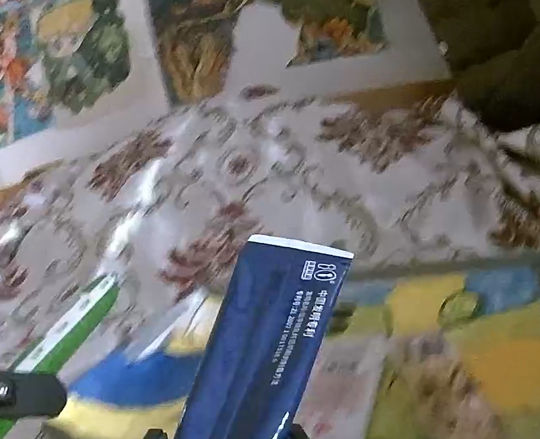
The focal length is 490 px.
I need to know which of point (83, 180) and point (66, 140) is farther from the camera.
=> point (66, 140)
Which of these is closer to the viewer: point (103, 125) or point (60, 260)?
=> point (60, 260)
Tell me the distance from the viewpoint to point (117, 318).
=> 0.520 m
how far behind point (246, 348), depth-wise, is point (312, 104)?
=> 0.654 m
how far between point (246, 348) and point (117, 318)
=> 0.431 m
